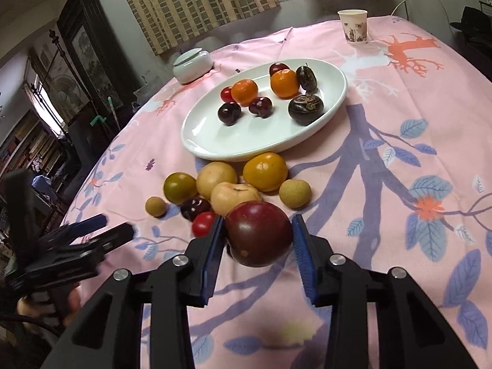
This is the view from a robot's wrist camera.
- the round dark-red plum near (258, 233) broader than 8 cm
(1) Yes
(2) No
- 2
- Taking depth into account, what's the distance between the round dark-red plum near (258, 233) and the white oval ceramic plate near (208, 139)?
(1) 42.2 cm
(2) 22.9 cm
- 2
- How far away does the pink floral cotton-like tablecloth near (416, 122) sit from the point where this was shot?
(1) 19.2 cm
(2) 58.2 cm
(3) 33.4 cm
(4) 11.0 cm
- 1
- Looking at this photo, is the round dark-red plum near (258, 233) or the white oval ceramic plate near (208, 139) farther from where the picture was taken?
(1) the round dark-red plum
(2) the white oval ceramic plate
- 2
